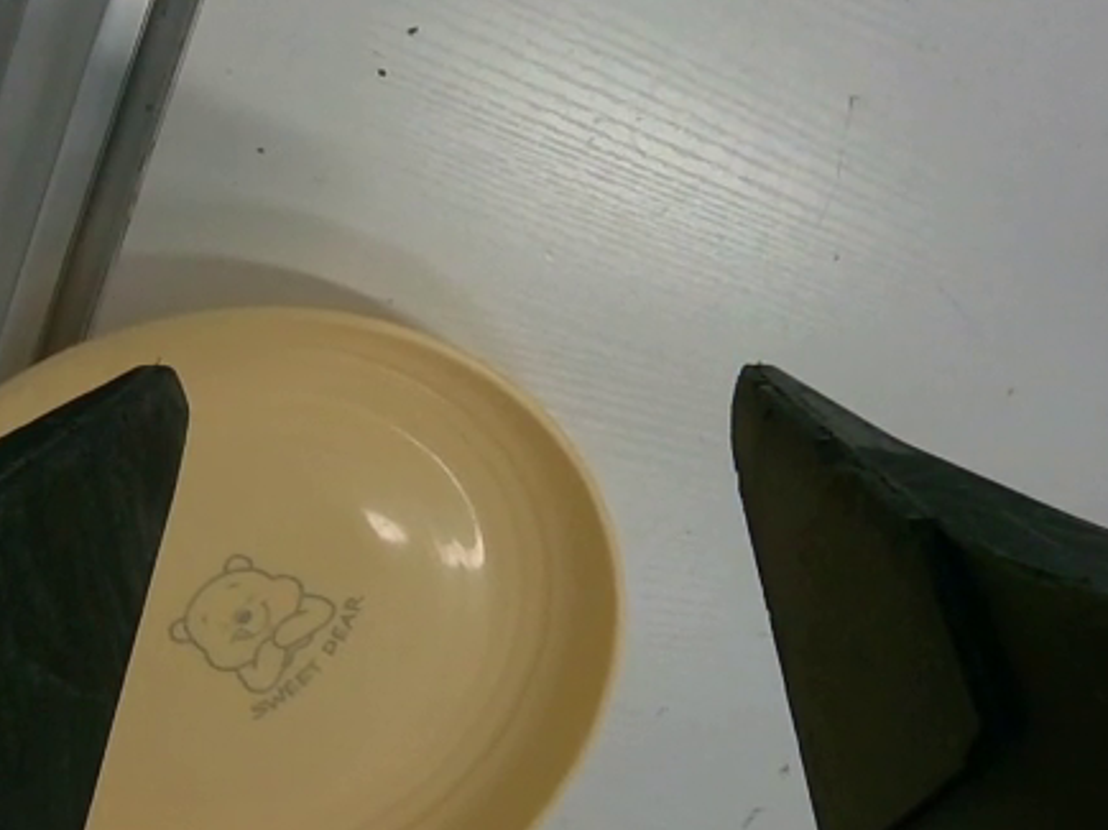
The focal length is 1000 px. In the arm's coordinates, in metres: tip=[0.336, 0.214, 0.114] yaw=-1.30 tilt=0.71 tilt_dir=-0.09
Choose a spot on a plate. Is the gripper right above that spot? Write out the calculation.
Plate: at (376, 647)
Where the gripper would land: (340, 248)
Offset right in the picture ≈ 0.005 m
Offset up in the picture ≈ -0.116 m
Picture right, in the arm's axes = (cos(yaw), sin(yaw)) = (cos(-1.30), sin(-1.30)) = (0.267, -0.964)
Picture up, in the arm's axes = (-sin(yaw), cos(yaw)) = (0.964, 0.267)
Move = offset right · picture right + offset up · picture up = 0.005 · (0.267, -0.964) + (-0.116) · (0.964, 0.267) = (-0.110, -0.036) m
Goal = tip + move = (0.336, 0.214) + (-0.110, -0.036) = (0.226, 0.178) m
Length of the move = √((-0.110)² + (-0.036)²) = 0.116 m
Lined up (within 0.02 m)? 0.116 ≥ 0.02, so no
